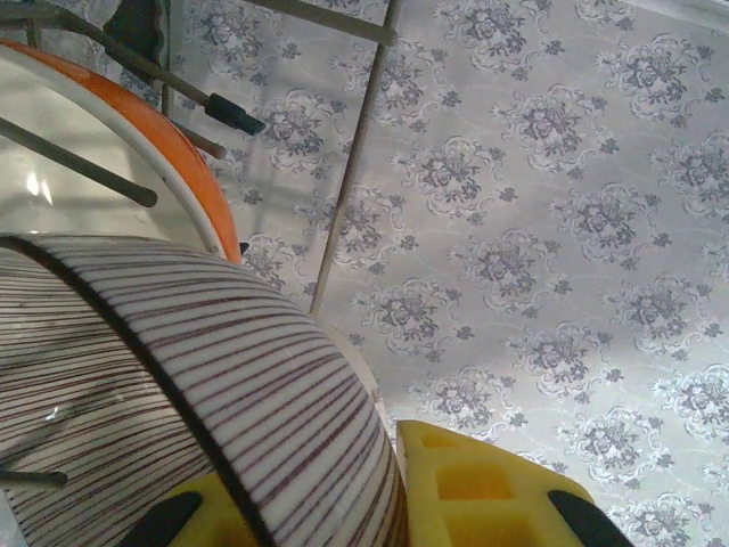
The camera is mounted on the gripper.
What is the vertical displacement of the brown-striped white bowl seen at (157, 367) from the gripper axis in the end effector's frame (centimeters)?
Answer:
Up 4.2 cm.
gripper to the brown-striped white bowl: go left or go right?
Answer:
Left.
